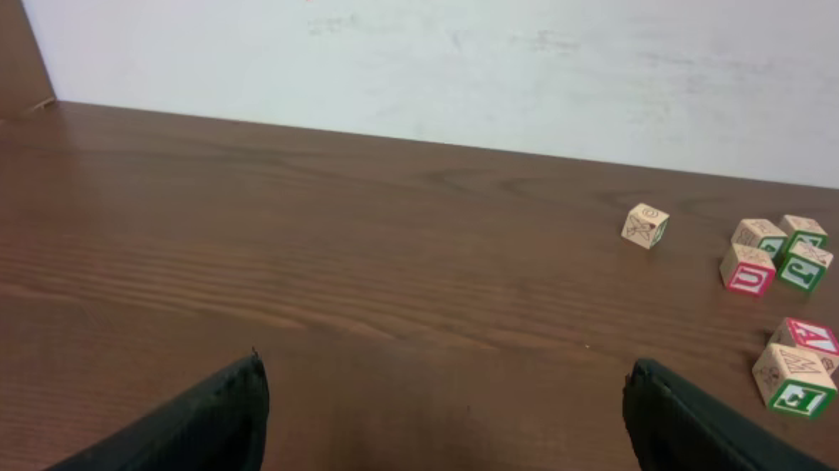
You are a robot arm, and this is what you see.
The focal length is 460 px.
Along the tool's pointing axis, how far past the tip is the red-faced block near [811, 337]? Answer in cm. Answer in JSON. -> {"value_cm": 17.7}
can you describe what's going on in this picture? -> a dark brown wooden surface sits in front of a pale wall, with some small lettered wooden blocks over on the right side. some of the blocks have green or red faces. two dark gripper fingers poke in from the bottom, and they aren't holding anything visible.
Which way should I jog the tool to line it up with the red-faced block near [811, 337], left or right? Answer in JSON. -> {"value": "right"}
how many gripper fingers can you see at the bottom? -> there are two gripper fingers.
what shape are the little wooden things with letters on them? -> small cubes
